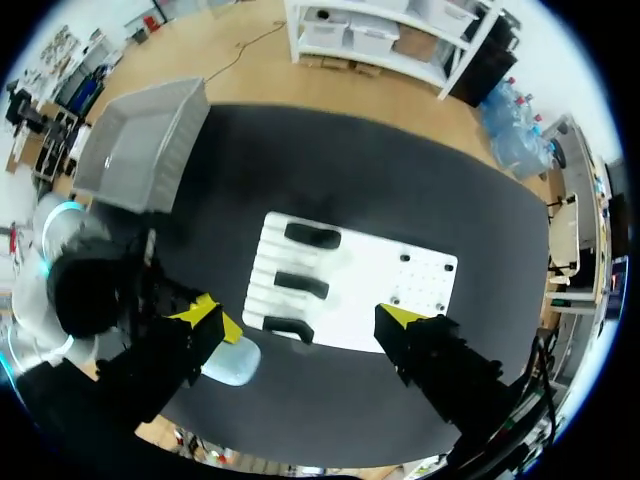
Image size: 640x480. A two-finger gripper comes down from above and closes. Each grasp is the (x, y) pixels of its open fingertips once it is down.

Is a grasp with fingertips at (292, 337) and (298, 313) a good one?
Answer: Yes

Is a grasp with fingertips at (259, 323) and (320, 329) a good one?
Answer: Yes

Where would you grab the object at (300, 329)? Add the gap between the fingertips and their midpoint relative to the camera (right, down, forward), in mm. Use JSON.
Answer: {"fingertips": [[286, 338], [292, 310]], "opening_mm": 42, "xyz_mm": [-23, 119, 257]}

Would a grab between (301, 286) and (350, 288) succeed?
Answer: No

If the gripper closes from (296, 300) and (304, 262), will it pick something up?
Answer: Yes

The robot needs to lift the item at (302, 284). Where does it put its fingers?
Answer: [[298, 297], [305, 267]]

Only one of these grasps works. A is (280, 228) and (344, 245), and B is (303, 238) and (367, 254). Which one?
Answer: A

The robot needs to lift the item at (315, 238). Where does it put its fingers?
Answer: [[307, 254], [316, 220]]

